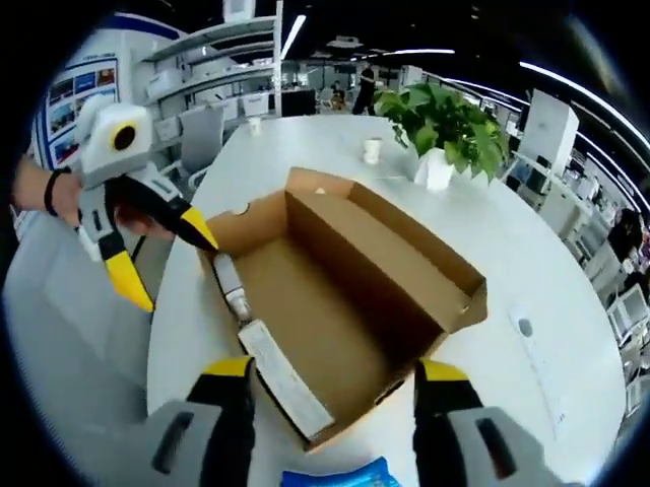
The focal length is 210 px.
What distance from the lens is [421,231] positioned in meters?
0.321

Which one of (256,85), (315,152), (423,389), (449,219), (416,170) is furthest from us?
(256,85)

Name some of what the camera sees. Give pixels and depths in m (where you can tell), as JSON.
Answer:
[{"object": "open brown cardboard shoe box", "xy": [345, 294], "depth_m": 0.289}, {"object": "white strip", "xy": [282, 377], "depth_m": 0.158}, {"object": "soft blue packet", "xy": [340, 475]}, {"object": "potted green plant", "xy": [447, 122], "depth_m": 0.353}, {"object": "small white cup", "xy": [373, 150], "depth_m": 0.587}]

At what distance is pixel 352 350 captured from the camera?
237 millimetres

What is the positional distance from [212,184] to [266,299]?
444 millimetres

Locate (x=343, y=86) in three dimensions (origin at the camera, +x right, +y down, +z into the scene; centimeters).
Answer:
(25.4, -473.1, 436.6)

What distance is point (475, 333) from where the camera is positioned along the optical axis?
25.4cm

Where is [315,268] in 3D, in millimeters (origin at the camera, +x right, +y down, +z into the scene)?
(-28, 11, 321)

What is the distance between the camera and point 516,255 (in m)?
0.379

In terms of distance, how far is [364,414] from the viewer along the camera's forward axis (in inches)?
4.74

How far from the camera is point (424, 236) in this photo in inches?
12.58

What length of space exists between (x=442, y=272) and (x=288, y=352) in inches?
9.80

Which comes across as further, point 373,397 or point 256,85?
point 256,85

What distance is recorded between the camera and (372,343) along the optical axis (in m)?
0.244

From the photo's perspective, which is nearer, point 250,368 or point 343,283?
point 250,368

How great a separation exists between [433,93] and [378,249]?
38.0cm

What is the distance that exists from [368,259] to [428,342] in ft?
0.344

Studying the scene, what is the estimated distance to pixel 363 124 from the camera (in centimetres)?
110.4
